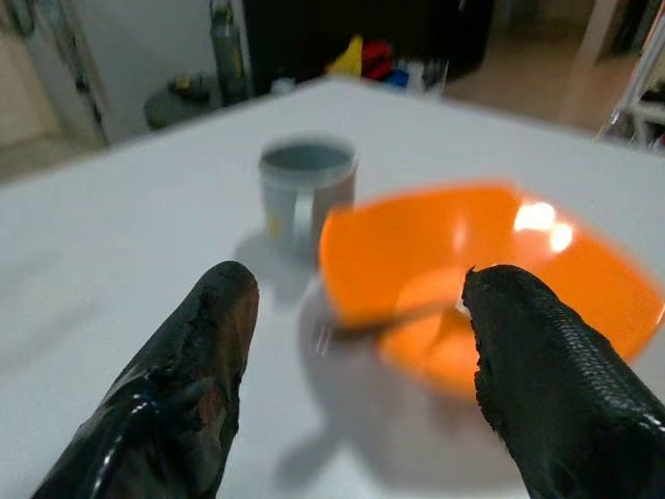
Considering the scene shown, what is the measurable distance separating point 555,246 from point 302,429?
209 millimetres

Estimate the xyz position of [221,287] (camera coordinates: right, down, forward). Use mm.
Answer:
(-22, 8, 84)

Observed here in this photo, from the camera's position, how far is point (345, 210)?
310mm

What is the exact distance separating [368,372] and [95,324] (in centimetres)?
19.6

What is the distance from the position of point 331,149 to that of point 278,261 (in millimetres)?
102

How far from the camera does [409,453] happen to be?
22.1 cm

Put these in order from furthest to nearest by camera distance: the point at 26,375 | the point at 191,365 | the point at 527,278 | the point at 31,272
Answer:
the point at 31,272 > the point at 26,375 > the point at 527,278 > the point at 191,365

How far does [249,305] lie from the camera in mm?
96

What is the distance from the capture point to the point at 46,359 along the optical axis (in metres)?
0.28

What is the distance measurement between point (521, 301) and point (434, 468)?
0.17m

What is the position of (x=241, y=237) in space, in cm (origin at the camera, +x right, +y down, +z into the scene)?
(-7.8, -0.7, 36.6)

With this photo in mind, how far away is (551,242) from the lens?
0.972ft

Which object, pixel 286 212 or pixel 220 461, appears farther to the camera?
pixel 286 212

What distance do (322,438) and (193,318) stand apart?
18.4cm

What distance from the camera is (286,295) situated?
1.016 feet

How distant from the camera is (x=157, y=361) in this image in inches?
2.45

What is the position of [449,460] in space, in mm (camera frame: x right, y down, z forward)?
(61, 111, 218)

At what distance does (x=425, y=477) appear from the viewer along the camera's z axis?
0.693ft

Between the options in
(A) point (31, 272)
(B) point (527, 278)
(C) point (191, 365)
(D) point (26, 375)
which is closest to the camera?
(C) point (191, 365)

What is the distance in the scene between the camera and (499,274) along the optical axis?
0.09 metres

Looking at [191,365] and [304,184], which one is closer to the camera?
[191,365]

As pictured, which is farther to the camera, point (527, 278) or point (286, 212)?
point (286, 212)
